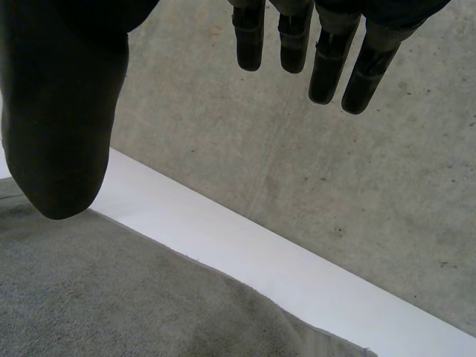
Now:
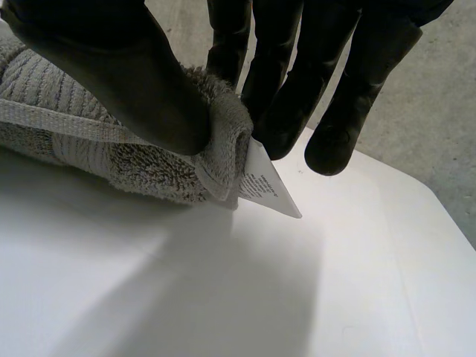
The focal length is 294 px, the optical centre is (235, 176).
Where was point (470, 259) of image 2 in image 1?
out of view
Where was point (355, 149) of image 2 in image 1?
[464, 331]
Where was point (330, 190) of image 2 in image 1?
out of view
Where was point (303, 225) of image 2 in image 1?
out of view
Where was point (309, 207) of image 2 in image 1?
out of view
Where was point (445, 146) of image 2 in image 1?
out of view
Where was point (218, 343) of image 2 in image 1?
out of view
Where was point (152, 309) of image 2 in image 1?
out of view
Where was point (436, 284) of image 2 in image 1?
out of view
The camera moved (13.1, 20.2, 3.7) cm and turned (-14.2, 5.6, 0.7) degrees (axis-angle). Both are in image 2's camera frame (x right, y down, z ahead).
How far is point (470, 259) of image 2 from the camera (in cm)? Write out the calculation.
In image 1: out of view, so can't triangulate
Depth by eye ≈ 34.3 cm
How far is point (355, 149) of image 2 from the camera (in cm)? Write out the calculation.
In image 1: (464, 331)
Lens distortion: small
Without the rotation = (464, 331) rotated by (14.2, -5.6, -0.7) degrees = (405, 238)
Shift in y = 238 - 149 = 89 px
Pixels from centre = 238 - 176 = 62 px
Depth = (focal length × move down - pixels from centre × move ahead) / shift = (294 × 20.2 - 62 × 3.7) / 89 = (5938.8 - 229.4) / 89 = 5709.4 / 89 = 64.2 cm
